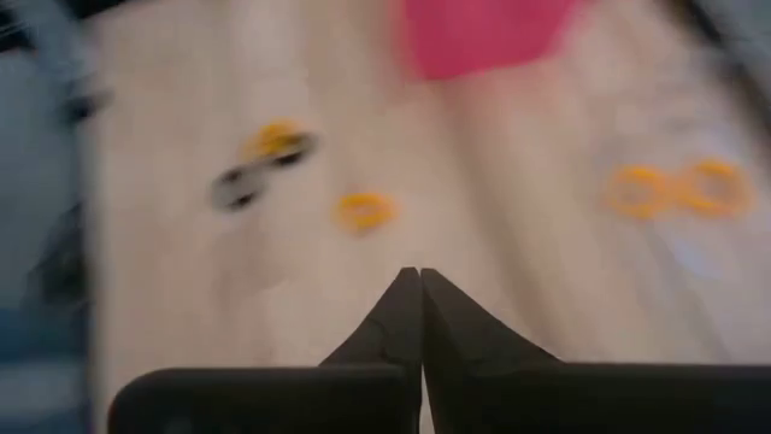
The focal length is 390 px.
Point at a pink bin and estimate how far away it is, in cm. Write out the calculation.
Pixel: (470, 35)
Edges: (406, 39), (554, 39)
Apparent size = 554 − 406 = 148 px
Actual size ≈ 16.8 cm
Distance from the camera = focal length × actual size / apparent size = 390 × 16.8 / 148 = 44.3 cm
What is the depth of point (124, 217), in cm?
47.5
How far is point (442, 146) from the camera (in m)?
0.427
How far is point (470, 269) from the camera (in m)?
0.386
